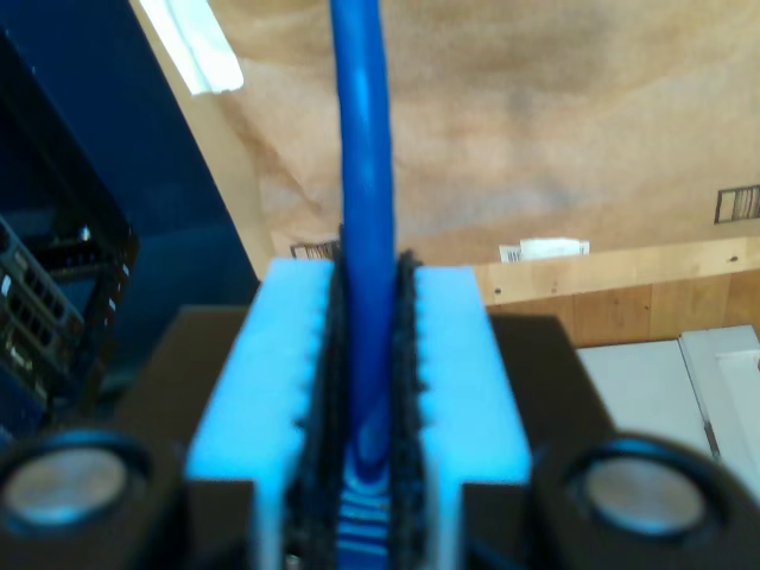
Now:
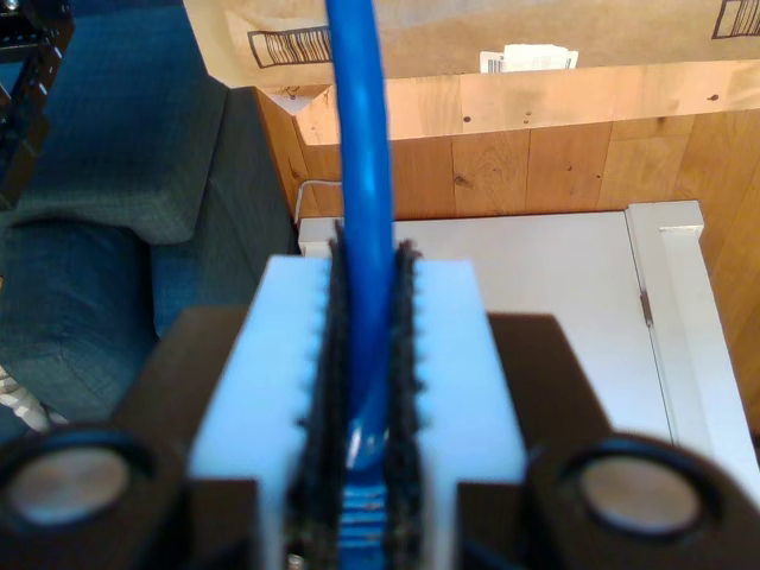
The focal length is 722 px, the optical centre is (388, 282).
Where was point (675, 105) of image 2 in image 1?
[696, 268]
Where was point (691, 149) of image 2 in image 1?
[737, 276]
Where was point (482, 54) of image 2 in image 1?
[501, 248]
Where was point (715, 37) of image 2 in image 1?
[717, 222]
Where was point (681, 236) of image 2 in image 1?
[738, 364]
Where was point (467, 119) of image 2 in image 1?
[497, 291]
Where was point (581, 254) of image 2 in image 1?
[637, 386]
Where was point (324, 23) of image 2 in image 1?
hidden
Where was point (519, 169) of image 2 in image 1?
[565, 304]
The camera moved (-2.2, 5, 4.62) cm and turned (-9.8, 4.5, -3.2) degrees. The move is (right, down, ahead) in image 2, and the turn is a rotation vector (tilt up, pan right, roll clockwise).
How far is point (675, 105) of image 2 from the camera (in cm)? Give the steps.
In image 1: (696, 268)
Lens distortion: small
Without the rotation = (696, 268) rotated by (9.8, -4.5, 3.2) degrees = (639, 161)
Parallax in y = 161 - 105 = 56 px
Pixels from centre = 161 - 282 = -121 px
Depth = (focal length × move down - pixels from centre × move ahead) / parallax = (722 × 5 - (-121) × 4.62) / 56 = (3610 - (-559.02)) / 56 = 4169.02 / 56 = 74.4 cm
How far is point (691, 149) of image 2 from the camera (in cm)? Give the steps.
In image 1: (737, 276)
Lens distortion: small
Without the rotation = (737, 276) rotated by (9.8, -4.5, 3.2) degrees = (677, 171)
Parallax in y = 171 - 149 = 22 px
Pixels from centre = 171 - 282 = -111 px
Depth = (focal length × move down - pixels from centre × move ahead) / parallax = (722 × 5 - (-111) × 4.62) / 22 = (3610 - (-512.82)) / 22 = 4122.82 / 22 = 187.4 cm
